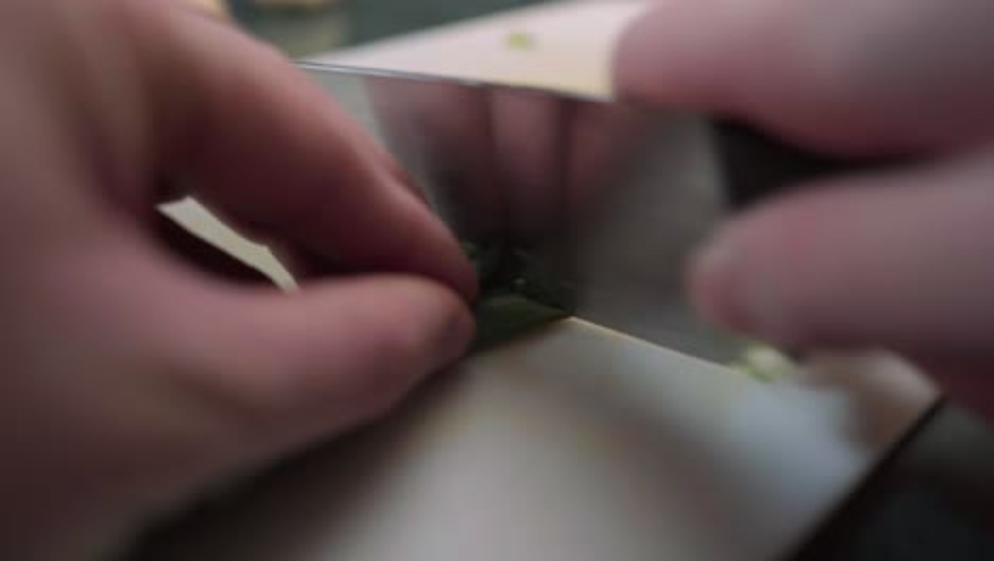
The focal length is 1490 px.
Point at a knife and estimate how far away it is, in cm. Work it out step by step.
Position in the image: (572, 194)
Edges: (300, 66), (861, 164)
Span in pixels = √((861 − 300)² + (164 − 66)²) = 569 px
True span ≈ 15.0 cm
Depth = focal length × true span ÷ span in pixels = 1490 × 15.0 ÷ 569 = 39.3 cm
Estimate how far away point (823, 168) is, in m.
0.326
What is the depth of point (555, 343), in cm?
44.4
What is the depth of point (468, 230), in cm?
44.6
